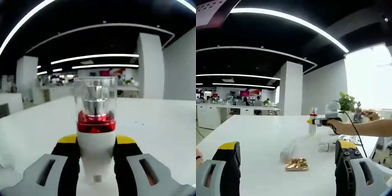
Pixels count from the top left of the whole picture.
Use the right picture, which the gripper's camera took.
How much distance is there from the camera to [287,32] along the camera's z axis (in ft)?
5.914

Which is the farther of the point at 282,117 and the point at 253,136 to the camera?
the point at 282,117

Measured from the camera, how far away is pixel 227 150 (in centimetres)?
6.1

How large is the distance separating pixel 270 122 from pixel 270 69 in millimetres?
3798

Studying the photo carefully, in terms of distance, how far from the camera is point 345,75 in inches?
92.05

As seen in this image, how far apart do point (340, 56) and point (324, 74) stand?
1.010 m

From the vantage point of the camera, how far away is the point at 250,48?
7.109ft

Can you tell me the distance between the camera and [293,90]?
10.352ft

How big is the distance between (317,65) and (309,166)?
3.807m

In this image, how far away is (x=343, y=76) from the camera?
2410mm

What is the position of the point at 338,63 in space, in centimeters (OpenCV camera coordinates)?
(157.2, -120.5, 255.5)

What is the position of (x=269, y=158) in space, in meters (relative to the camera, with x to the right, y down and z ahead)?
(-0.074, 0.193, 0.221)

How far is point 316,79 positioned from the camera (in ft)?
11.940

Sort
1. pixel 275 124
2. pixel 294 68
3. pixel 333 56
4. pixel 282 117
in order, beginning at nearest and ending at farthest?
pixel 275 124 < pixel 282 117 < pixel 333 56 < pixel 294 68

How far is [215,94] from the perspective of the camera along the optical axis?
4034mm

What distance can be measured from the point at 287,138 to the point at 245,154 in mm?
247

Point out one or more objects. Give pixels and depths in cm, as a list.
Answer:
- gold packet [297,164]: 19.6 cm
- table [257,135]: 40.2 cm

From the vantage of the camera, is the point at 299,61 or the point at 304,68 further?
the point at 304,68
